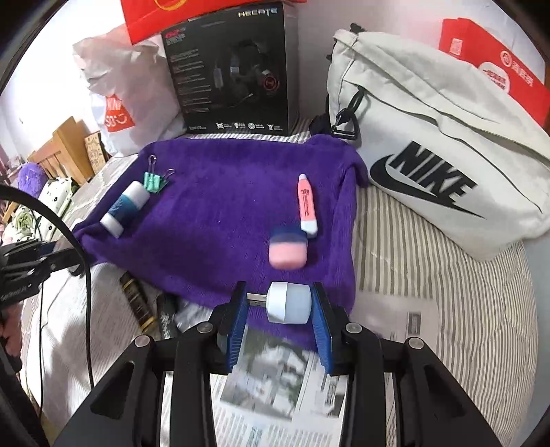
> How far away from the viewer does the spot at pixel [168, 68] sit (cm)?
26.0 cm
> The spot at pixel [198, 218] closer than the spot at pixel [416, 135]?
no
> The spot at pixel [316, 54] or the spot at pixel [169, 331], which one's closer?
the spot at pixel [169, 331]
